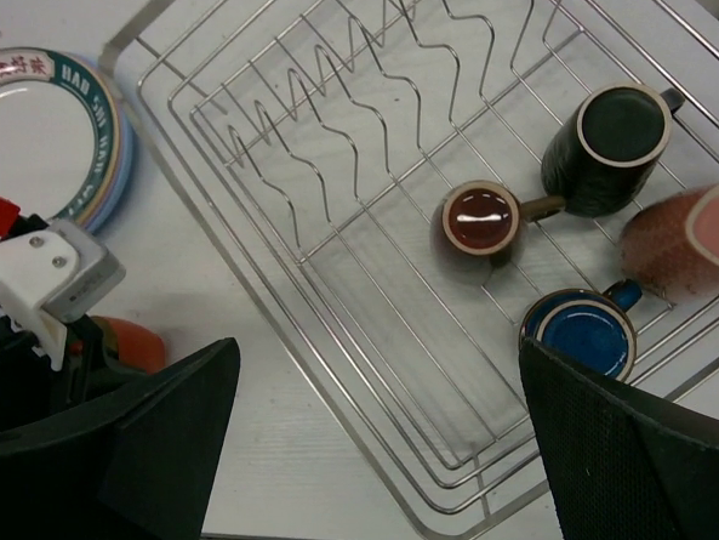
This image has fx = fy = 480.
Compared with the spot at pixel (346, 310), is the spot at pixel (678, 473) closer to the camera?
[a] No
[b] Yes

b

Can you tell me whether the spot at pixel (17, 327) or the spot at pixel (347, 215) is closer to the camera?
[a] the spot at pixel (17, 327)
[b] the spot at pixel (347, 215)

a

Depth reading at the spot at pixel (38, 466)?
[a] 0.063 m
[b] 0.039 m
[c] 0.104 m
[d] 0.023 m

a

